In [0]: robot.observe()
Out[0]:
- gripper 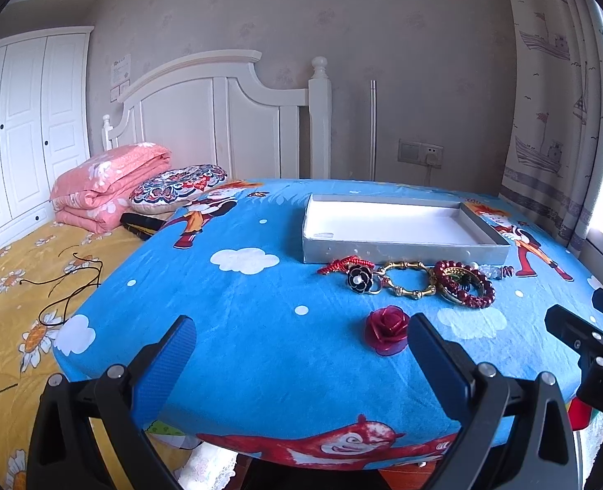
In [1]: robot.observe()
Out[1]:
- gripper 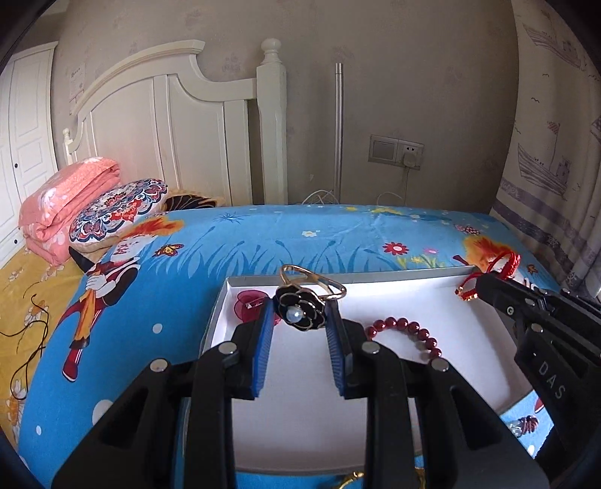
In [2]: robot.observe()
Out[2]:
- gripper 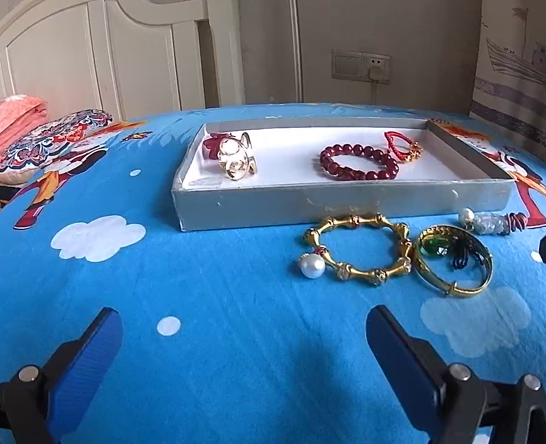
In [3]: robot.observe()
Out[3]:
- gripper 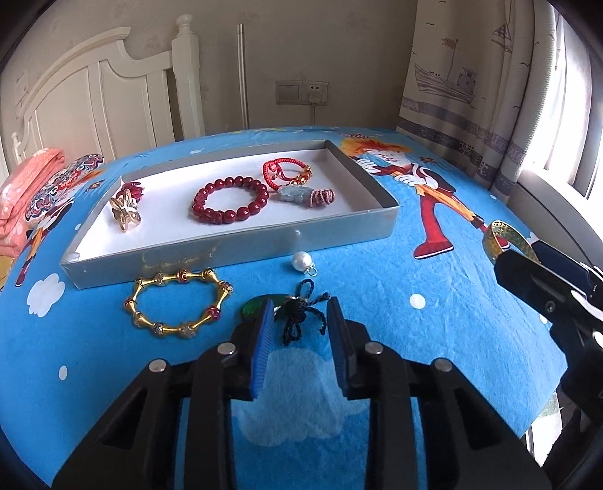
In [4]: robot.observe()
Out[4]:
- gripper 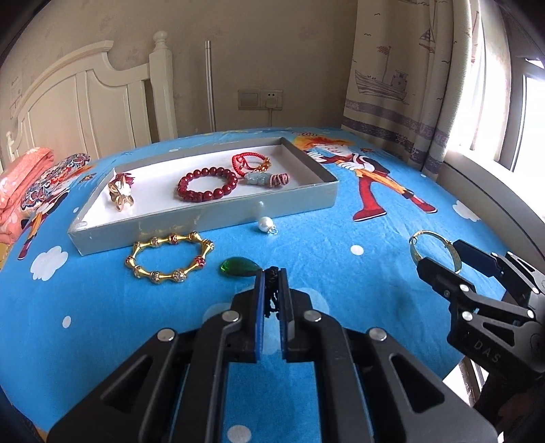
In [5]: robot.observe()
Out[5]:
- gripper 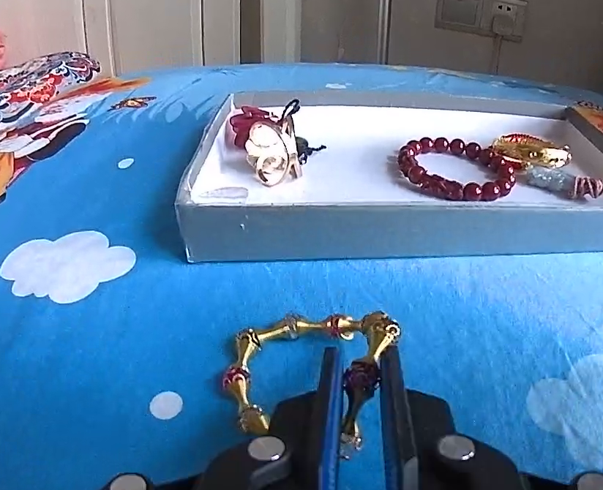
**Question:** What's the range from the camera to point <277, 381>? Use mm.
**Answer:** 161 mm

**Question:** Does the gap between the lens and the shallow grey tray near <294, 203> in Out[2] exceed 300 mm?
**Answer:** nope

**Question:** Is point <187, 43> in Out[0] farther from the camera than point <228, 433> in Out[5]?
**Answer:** yep

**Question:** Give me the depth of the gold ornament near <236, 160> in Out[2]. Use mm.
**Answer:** 266 mm

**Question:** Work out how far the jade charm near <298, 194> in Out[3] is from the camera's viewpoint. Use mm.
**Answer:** 213 mm

